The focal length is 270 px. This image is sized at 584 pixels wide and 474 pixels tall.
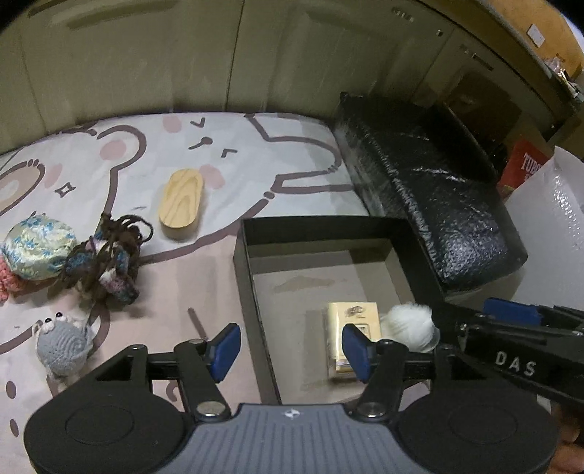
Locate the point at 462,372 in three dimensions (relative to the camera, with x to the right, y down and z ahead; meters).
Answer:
(0.060, 0.037, 0.077)

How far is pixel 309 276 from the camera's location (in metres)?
0.303

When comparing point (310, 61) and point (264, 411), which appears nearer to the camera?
point (264, 411)

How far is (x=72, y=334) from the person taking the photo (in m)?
0.176

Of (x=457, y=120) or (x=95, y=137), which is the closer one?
(x=95, y=137)

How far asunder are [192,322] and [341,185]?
283mm

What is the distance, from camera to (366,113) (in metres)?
0.371

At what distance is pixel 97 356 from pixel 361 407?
0.255m

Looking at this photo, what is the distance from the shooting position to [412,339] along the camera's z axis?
0.231 m

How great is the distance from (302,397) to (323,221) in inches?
6.91

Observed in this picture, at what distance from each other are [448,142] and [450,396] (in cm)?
47.4

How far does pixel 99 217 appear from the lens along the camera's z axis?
26.9 centimetres

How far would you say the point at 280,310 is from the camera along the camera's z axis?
276mm

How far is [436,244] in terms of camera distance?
287 mm

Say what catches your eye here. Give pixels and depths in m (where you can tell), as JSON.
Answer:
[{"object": "cartoon-printed mat", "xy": [234, 146], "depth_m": 0.373}, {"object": "blue-patterned fabric ball", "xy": [37, 246]}, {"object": "wooden oval block", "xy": [181, 202], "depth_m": 0.281}, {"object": "tissue pack", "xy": [353, 314], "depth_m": 0.263}, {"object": "grey crocheted toy", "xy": [62, 345]}, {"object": "black open box", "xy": [321, 228], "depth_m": 0.280}]

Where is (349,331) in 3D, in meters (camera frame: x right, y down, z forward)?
(0.029, 0.033, 0.131)

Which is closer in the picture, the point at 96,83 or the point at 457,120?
the point at 96,83

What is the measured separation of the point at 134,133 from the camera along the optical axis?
0.337 m
